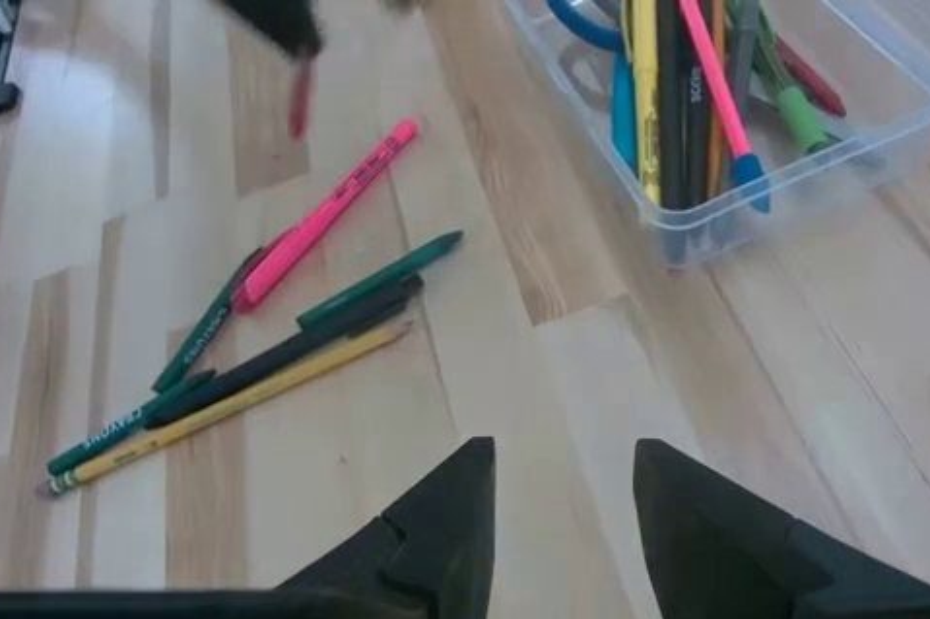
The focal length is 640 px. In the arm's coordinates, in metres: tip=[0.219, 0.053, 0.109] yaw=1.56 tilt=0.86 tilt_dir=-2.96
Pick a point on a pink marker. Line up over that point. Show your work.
Pink marker: pixel (292, 245)
Where the gripper would land: (619, 574)
Offset right in the image ≈ -0.152 m
Offset up in the image ≈ 0.163 m
Image right, in the arm's axes = (cos(yaw), sin(yaw)) = (cos(1.56), sin(1.56)) = (0.011, 1.000)
Image up, in the arm's axes = (-sin(yaw), cos(yaw)) = (-1.000, 0.011)
Move = offset right * image right + offset up * image up = -0.152 * (0.011, 1.000) + 0.163 * (-1.000, 0.011) = (-0.165, -0.150) m
Target = tip + move = (0.219, 0.053) + (-0.165, -0.150) = (0.054, -0.097) m
Length of the move = sqrt((-0.165)^2 + (-0.150)^2) = 0.223 m
Lined up before the move (within 0.02 m)? 0.223 >= 0.02, so no
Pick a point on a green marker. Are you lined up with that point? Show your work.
Green marker: pixel (437, 249)
Where the gripper would land: (619, 574)
Offset right in the image ≈ -0.074 m
Offset up in the image ≈ 0.149 m
Image right, in the arm's axes = (cos(yaw), sin(yaw)) = (cos(1.56), sin(1.56)) = (0.011, 1.000)
Image up, in the arm's axes = (-sin(yaw), cos(yaw)) = (-1.000, 0.011)
Move = offset right * image right + offset up * image up = -0.074 * (0.011, 1.000) + 0.149 * (-1.000, 0.011) = (-0.150, -0.072) m
Target = tip + move = (0.219, 0.053) + (-0.150, -0.072) = (0.069, -0.019) m
Length of the move = sqrt((-0.150)^2 + (-0.072)^2) = 0.166 m
Lined up (within 0.02 m)? 0.166 >= 0.02, so no
